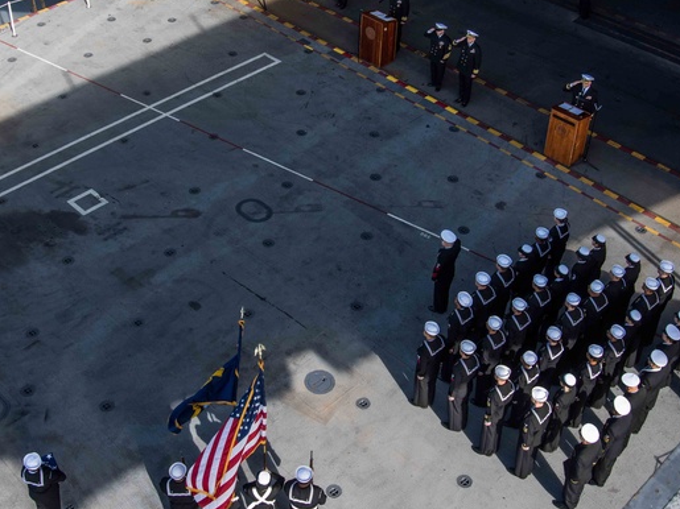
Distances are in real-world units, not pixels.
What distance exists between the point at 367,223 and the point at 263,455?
205 inches

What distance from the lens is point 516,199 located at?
56.6ft

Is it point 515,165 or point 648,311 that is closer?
point 648,311

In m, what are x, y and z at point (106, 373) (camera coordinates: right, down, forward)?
(-3.27, 1.68, 13.72)

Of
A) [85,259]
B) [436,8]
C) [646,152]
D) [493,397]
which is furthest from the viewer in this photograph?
[436,8]

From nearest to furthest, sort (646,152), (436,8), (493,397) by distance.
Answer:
(493,397), (646,152), (436,8)

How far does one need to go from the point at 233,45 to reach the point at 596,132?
768 cm

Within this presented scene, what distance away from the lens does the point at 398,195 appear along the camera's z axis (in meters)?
17.1

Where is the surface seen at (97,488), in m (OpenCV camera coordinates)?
(-3.04, 2.94, 12.31)

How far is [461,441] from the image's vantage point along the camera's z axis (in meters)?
13.2

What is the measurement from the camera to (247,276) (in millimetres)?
15367

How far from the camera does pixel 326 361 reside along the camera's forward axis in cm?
1408

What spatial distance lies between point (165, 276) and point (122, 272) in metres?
0.70

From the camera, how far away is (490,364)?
1331cm

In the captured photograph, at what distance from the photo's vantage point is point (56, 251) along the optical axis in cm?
1564

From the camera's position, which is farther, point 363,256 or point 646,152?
point 646,152

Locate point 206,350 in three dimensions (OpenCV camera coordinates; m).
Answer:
(-1.91, 1.37, 14.14)

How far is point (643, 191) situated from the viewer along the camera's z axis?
700 inches

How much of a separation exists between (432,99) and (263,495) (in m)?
10.6

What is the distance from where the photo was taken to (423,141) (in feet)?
60.7

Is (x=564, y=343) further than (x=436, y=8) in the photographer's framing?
No

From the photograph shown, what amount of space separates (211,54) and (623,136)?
845 cm

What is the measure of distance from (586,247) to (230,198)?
19.3 feet
